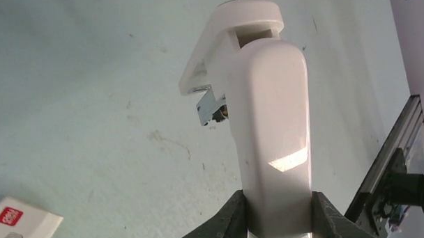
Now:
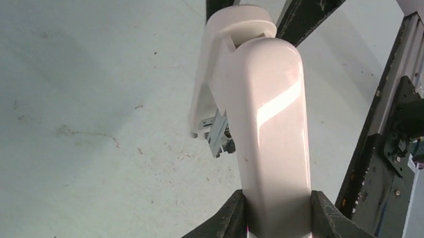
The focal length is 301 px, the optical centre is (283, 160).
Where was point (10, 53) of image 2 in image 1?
[137, 57]
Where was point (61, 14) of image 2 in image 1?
[179, 33]
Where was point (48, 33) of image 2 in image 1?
[167, 46]
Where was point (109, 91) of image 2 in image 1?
[195, 106]
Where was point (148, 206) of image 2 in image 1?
[197, 214]
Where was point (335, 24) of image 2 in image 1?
[363, 90]
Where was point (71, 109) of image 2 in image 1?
[165, 115]
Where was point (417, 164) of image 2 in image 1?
[390, 226]
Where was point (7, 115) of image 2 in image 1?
[119, 109]
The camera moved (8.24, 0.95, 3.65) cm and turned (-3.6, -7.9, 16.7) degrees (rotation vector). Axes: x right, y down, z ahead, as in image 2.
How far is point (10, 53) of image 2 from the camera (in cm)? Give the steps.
Match in image 1: (137, 57)
Lens distortion: small
With the camera's turn undone = (137, 57) rotated by (3.6, 7.9, -16.7) degrees = (158, 82)
Disparity in x = 158 − 10 = 148 px
Pixels from centre = 158 − 283 = -125 px
Depth = (focal length × move right − pixels from centre × move ahead) / disparity = (301 × 8.24 − (-125) × 3.65) / 148 = (2480.24 − (-456.25)) / 148 = 2936.49 / 148 = 19.8 cm
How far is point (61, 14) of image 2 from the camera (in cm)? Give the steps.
Match in image 1: (179, 33)
Lens distortion: small
With the camera's turn undone = (179, 33) rotated by (3.6, 7.9, -16.7) degrees = (187, 46)
Disparity in x = 187 − 61 = 126 px
Pixels from centre = 187 − 283 = -96 px
Depth = (focal length × move right − pixels from centre × move ahead) / disparity = (301 × 8.24 − (-96) × 3.65) / 126 = (2480.24 − (-350.4)) / 126 = 2830.64 / 126 = 22.5 cm
